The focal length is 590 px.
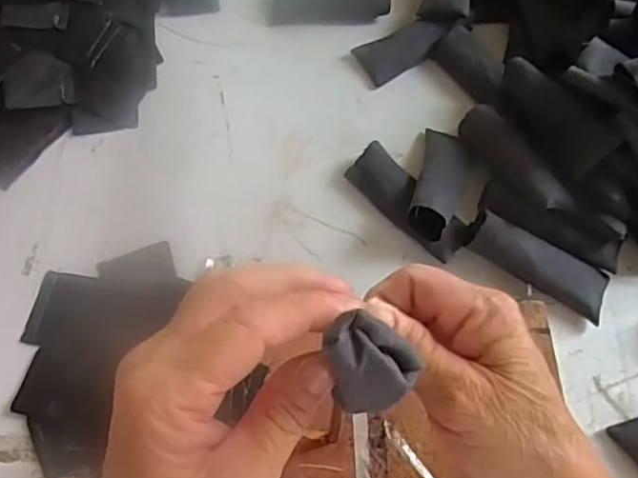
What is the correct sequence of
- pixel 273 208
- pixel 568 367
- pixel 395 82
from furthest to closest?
1. pixel 395 82
2. pixel 273 208
3. pixel 568 367

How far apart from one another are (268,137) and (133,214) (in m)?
0.129

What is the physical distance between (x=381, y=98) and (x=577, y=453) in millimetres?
352

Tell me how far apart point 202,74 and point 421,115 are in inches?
7.78

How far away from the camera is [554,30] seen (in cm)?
48.2

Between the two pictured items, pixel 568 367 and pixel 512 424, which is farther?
pixel 568 367

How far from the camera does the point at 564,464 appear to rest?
0.711 ft

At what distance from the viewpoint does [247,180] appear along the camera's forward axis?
477 millimetres

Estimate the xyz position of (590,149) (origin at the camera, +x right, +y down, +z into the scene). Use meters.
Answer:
(0.189, -0.062, 0.419)

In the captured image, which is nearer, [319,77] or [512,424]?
[512,424]

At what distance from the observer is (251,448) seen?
184mm

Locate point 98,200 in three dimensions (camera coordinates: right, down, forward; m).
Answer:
(-0.177, -0.031, 0.462)

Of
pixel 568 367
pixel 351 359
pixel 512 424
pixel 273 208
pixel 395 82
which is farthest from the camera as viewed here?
pixel 395 82

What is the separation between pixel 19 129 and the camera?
47.2cm

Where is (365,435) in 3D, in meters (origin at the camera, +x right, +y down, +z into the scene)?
(0.030, 0.126, 0.383)

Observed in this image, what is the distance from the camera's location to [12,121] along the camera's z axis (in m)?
0.471

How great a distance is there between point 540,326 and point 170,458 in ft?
1.036

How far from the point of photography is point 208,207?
0.465 m

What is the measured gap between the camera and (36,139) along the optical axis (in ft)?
1.562

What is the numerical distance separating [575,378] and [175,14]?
45.5 centimetres

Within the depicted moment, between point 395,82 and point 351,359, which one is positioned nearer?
point 351,359

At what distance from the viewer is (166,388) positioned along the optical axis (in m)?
0.171

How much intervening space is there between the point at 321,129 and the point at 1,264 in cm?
27.7
